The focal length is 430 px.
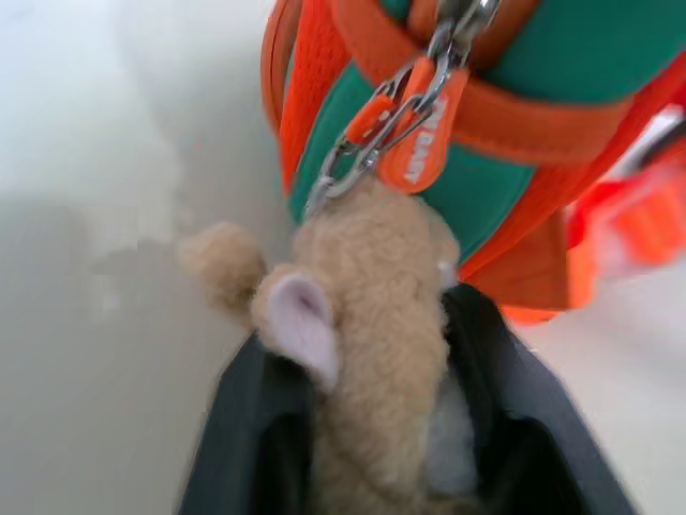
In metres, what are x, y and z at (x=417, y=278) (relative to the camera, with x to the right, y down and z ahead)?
(0.013, 0.003, 0.073)

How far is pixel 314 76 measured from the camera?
0.11 metres

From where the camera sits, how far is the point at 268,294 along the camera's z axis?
0.214 feet

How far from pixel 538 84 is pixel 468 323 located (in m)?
0.05

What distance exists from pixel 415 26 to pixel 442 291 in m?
0.05

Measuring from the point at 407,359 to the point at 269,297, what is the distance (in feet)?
0.07

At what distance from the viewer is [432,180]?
0.08 meters

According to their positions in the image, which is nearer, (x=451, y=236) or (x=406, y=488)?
(x=406, y=488)

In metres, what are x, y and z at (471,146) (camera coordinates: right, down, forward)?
(0.024, -0.021, 0.079)

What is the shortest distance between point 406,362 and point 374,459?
0.048 feet

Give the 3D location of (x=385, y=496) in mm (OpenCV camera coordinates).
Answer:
(6, 35, 62)

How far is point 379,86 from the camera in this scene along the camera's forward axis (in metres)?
0.08

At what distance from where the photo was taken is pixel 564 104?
77 mm

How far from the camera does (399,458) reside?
6.1 centimetres

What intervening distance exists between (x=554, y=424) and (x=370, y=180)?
50 mm

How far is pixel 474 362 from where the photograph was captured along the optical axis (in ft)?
0.22

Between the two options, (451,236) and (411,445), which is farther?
(451,236)

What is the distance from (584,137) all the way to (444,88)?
0.111 feet

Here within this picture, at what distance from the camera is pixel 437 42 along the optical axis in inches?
2.68

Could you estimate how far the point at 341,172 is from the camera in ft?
0.28
